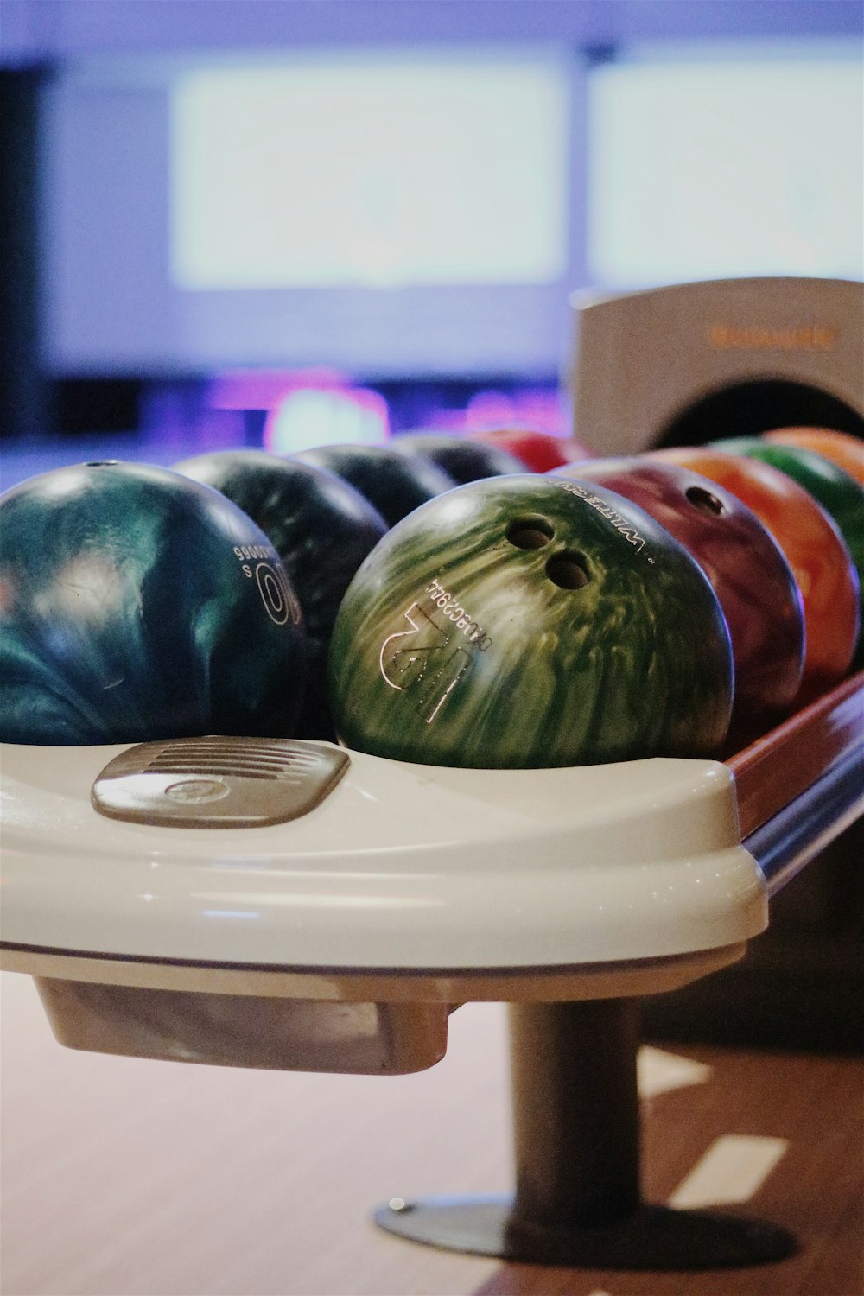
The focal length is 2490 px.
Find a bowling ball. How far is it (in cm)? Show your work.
Location: (529, 634)
Edge pixels: (334, 630), (727, 638)
Apparent span = sqrt((727 - 334)^2 + (638 - 630)^2) = 393 px
Actual span ≈ 21.3 cm
Depth = focal length * actual span / apparent span = 2490 * 21.3 / 393 = 135.0 cm
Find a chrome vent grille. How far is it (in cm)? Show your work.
Location: (218, 782)
Edge pixels: (91, 792), (345, 769)
Apparent span = sqrt((345 - 91)^2 + (792 - 769)^2) = 255 px
Actual span ≈ 13.4 cm
Depth = focal length * actual span / apparent span = 2490 * 13.4 / 255 = 130.8 cm
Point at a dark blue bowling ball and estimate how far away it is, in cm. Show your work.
Location: (302, 541)
Edge pixels: (263, 450), (333, 735)
Apparent span = sqrt((333 - 263)^2 + (735 - 450)^2) = 293 px
Actual span ≈ 18.4 cm
Depth = focal length * actual span / apparent span = 2490 * 18.4 / 293 = 156.4 cm
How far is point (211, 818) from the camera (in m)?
1.266
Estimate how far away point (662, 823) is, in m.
1.260
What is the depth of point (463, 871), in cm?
123.5
